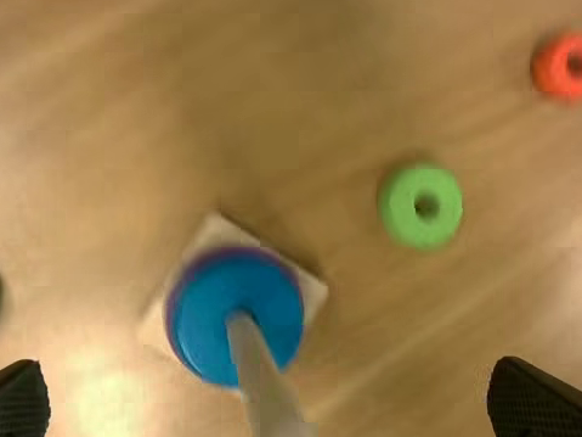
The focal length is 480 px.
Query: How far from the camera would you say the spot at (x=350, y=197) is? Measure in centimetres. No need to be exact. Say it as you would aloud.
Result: thirty-one centimetres
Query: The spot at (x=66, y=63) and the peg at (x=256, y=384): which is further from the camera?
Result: the spot at (x=66, y=63)
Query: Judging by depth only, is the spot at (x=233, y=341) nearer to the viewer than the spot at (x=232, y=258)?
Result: yes
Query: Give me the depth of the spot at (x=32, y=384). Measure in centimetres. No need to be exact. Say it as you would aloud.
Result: seven centimetres
